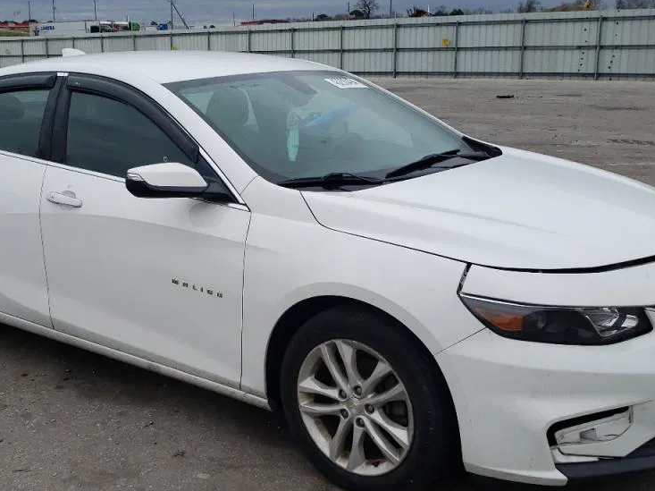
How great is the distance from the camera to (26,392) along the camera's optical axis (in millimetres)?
4581

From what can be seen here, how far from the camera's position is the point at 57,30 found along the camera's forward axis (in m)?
69.3

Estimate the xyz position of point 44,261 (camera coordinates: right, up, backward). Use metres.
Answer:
(-1.35, -0.08, -4.43)

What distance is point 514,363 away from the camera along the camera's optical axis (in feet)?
10.1

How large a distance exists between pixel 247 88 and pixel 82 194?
902 mm

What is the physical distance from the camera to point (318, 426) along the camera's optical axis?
362 centimetres

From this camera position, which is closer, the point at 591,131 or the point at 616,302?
the point at 616,302

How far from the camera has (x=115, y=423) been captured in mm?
4219

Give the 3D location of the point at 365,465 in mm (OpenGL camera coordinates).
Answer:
(139, -820, -3504)

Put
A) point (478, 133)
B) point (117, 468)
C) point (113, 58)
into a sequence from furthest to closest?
point (478, 133)
point (113, 58)
point (117, 468)

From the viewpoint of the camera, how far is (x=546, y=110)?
20912 mm

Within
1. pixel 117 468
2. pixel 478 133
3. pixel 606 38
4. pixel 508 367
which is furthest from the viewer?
pixel 606 38

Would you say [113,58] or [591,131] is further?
[591,131]

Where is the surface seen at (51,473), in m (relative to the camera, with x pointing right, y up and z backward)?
(-1.12, -0.92, -3.75)

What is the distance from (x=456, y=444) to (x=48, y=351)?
2.73m

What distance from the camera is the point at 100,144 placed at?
4.33m

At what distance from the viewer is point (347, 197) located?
11.7ft

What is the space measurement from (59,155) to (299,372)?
172 centimetres

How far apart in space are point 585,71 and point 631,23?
2.33 m

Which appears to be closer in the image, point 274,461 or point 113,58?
point 274,461

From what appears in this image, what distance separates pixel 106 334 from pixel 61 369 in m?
0.80

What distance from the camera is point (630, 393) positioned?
3.09m

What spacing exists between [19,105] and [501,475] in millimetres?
3040
